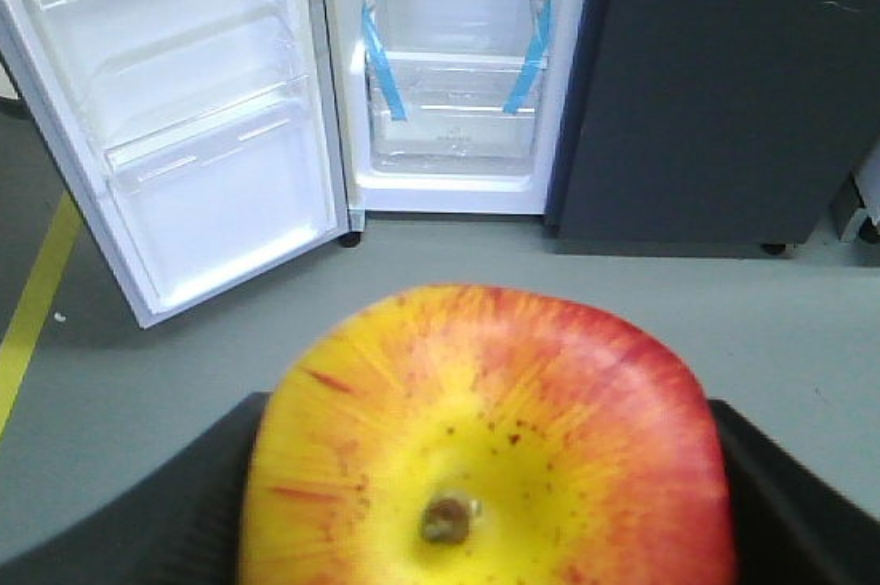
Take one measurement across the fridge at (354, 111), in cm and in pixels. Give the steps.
Physical span ≈ 76.4 cm
Edges: (31, 111), (565, 111)
Apparent span = 565 - 31 = 534 px
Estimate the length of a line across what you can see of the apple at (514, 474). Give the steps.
Physical span ≈ 5.7 cm
Edges: (250, 474), (724, 474)
Apparent span = 724 - 250 = 474 px
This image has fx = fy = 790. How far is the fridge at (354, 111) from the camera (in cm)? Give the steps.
Depth = focal length * physical span / apparent span = 790 * 76.4 / 534 = 113.0 cm
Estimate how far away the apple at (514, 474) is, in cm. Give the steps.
Depth = focal length * physical span / apparent span = 790 * 5.7 / 474 = 9.5 cm
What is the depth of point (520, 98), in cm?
131.8
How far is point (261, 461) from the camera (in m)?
0.097
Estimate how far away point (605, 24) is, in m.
1.082
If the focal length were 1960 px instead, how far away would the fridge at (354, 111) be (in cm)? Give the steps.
Depth = focal length * physical span / apparent span = 1960 * 76.4 / 534 = 280.4 cm
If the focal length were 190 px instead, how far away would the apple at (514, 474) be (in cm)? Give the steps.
Depth = focal length * physical span / apparent span = 190 * 5.7 / 474 = 2.3 cm
